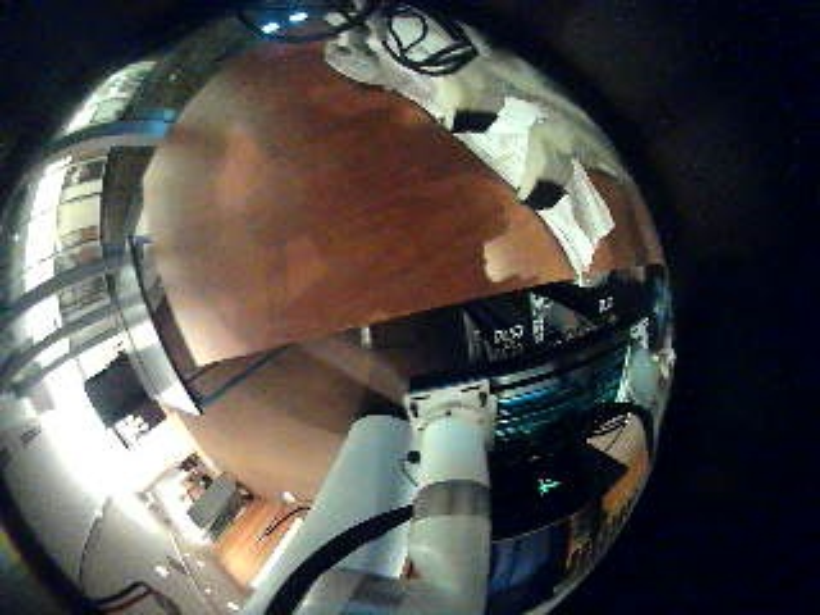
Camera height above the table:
20 cm
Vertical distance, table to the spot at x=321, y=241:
0 cm
